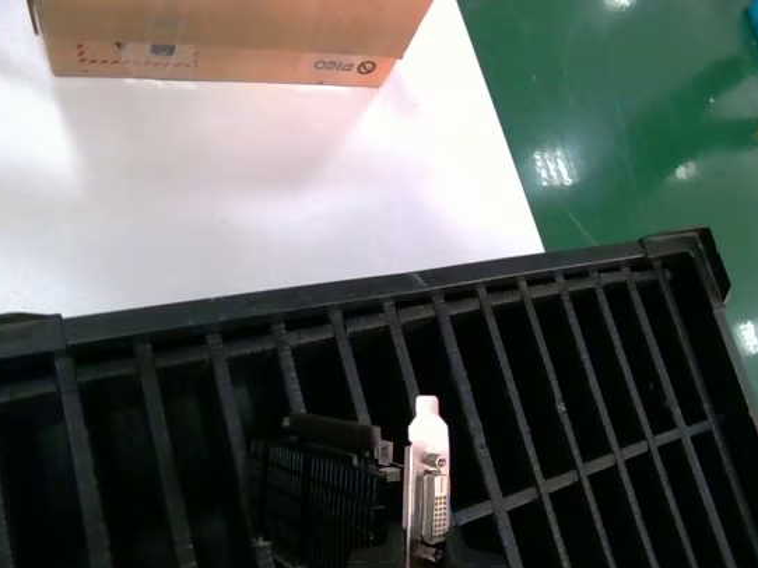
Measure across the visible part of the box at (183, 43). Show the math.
True size ≈ 29.9 cm
Edge pixels: (45, 43), (409, 43)
Size in the image = 409 - 45 = 364 px
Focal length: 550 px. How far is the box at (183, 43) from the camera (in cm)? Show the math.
Distance from the camera = focal length · true size / size in the image = 550 · 29.9 / 364 = 45.2 cm
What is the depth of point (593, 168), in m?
1.76
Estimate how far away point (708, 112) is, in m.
2.12
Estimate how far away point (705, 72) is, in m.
2.18
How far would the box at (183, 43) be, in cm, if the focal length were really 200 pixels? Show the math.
Distance from the camera = focal length · true size / size in the image = 200 · 29.9 / 364 = 16.4 cm
